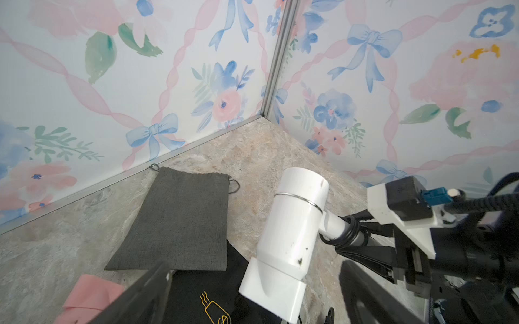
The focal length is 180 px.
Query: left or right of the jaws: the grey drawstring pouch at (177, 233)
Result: left
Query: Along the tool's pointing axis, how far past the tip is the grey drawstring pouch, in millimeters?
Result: 220
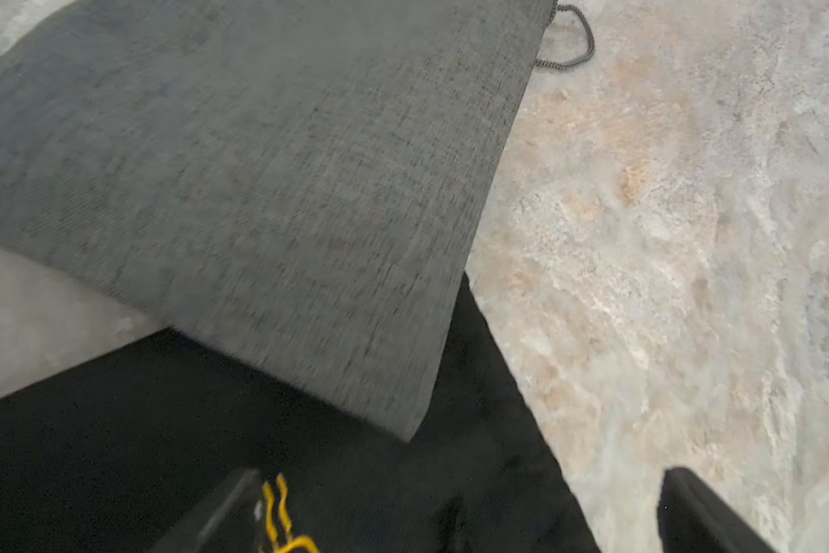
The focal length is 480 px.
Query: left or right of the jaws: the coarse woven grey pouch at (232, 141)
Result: left
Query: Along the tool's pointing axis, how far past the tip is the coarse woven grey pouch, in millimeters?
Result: 123
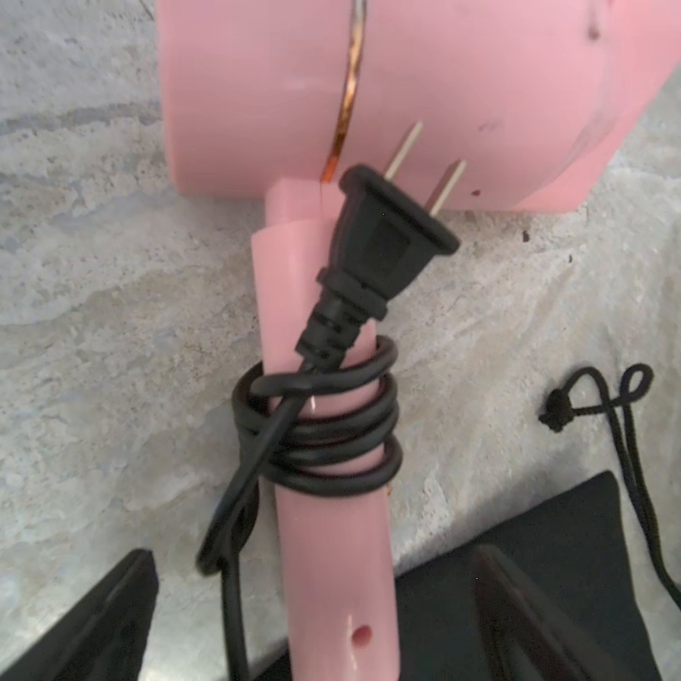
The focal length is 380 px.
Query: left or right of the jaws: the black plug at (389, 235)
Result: right
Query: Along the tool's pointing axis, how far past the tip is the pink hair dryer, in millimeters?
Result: 32
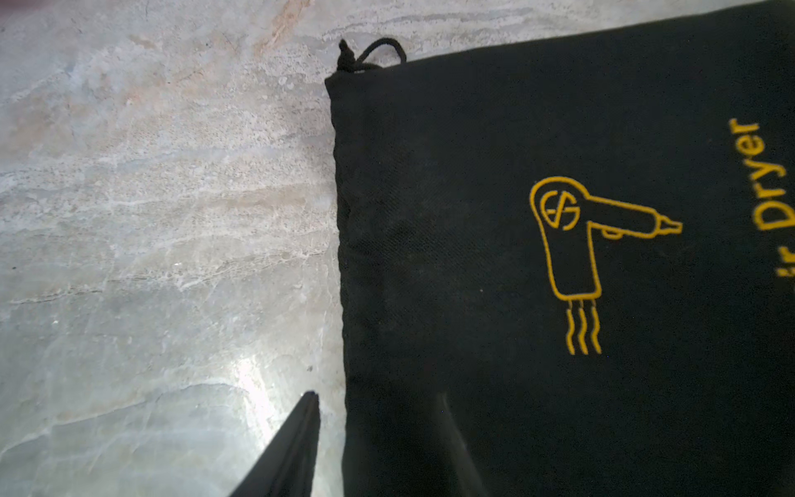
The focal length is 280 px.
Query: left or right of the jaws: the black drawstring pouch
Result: right
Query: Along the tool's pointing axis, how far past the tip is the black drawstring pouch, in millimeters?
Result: 59
